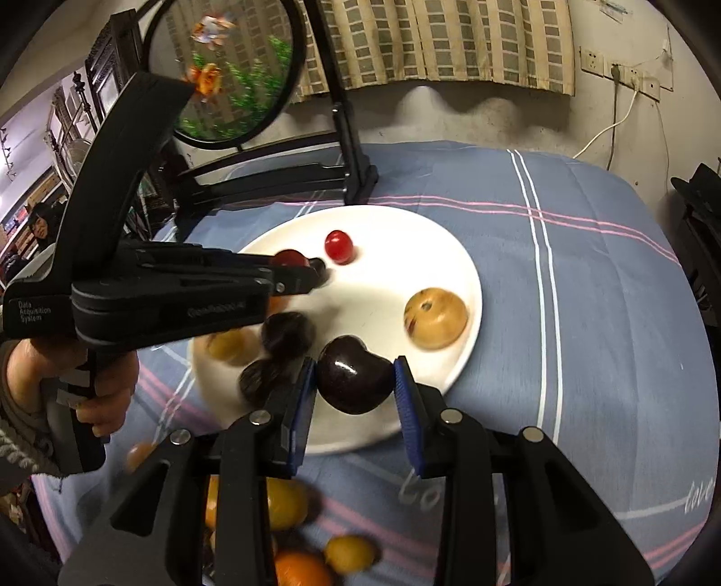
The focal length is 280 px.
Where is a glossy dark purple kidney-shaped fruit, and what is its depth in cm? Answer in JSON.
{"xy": [354, 374], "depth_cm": 10.8}
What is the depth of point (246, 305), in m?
0.103
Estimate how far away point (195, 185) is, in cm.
44.5
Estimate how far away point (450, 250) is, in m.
0.228
